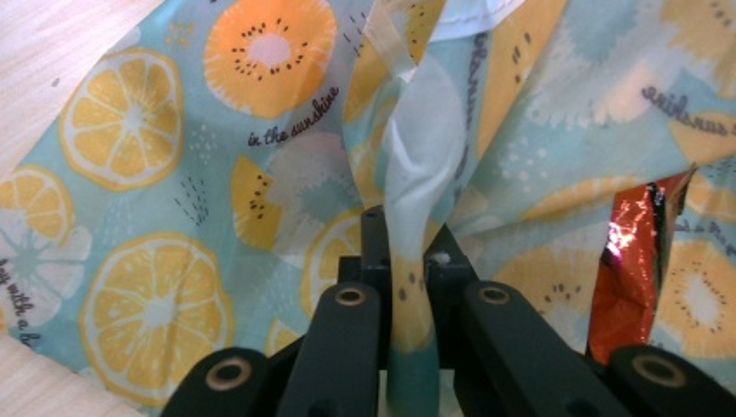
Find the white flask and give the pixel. Not found
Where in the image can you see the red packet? (x=634, y=261)
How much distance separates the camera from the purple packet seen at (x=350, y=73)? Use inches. No purple packet in this image
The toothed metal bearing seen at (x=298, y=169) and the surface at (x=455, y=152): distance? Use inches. Not in this picture
